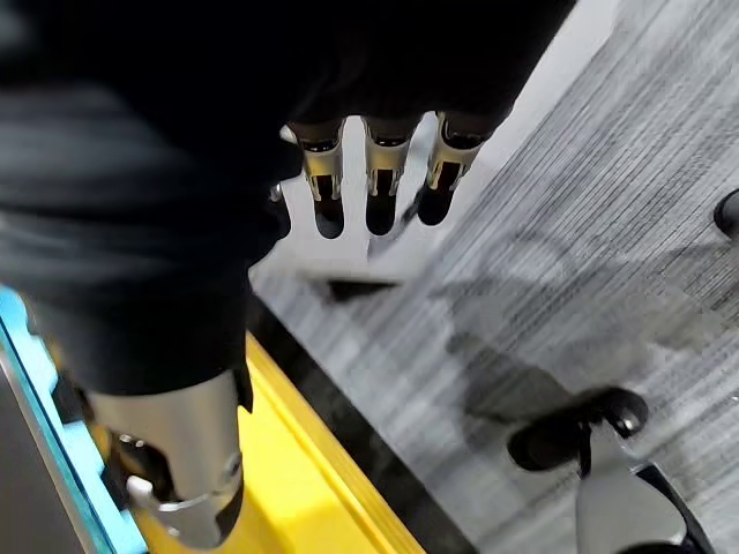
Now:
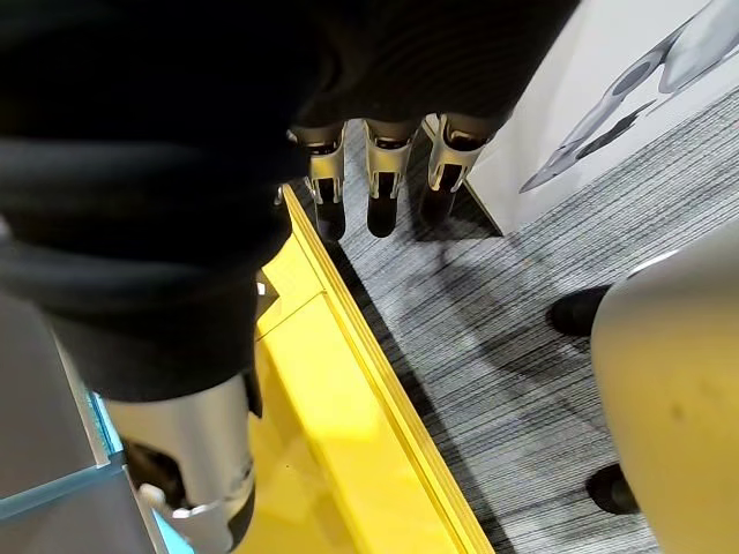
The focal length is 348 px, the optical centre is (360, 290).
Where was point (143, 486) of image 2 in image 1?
on the gripper
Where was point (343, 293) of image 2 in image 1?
[273, 389]
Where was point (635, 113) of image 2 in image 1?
hidden
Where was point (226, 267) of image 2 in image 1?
on the gripper
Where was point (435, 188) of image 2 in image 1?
on the gripper
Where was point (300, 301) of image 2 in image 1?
hidden
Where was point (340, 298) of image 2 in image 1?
[268, 395]
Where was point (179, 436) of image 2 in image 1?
on the gripper
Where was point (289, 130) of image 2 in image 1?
on the gripper
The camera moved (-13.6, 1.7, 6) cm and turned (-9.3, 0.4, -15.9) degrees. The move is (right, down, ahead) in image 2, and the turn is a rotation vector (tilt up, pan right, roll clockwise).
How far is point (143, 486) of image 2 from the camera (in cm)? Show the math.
Match in image 1: it moves with the camera, so can't triangulate
Depth by eye ≈ 7.0 cm
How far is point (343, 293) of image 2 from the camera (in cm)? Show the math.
Match in image 1: (273, 389)
Lens distortion: small
Without the rotation = (273, 389) rotated by (9.3, -0.4, 15.9) degrees = (257, 304)
Disparity in x = 257 − 343 = -86 px
Pixels from centre = 257 − 360 = -103 px
Depth = (focal length × move right − pixels from centre × move ahead) / disparity = (348 × (-13.6) − (-103) × 6) / (-86) = (-4732.8 − (-618)) / (-86) = -4114.8 / (-86) = 47.8 cm
